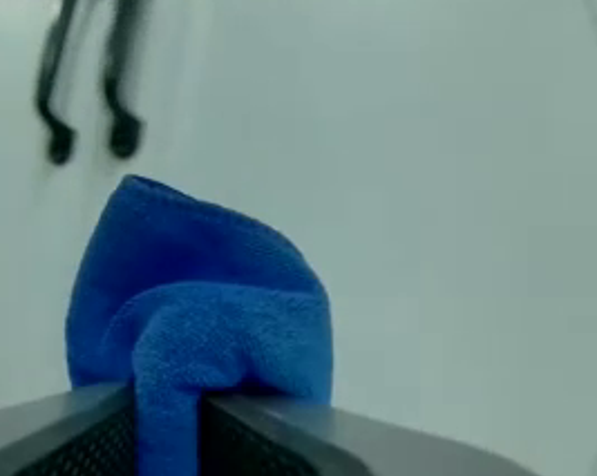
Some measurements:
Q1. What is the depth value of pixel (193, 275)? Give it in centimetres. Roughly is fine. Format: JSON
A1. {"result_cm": 11}

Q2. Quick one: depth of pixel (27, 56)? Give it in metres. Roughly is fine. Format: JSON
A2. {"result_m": 0.14}

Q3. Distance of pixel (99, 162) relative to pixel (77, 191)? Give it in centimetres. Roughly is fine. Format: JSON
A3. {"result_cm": 2}

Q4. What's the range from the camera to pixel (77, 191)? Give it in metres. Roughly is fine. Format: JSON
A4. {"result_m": 0.13}

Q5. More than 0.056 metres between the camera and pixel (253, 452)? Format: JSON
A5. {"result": true}

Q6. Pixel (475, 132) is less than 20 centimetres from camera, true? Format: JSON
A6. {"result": true}

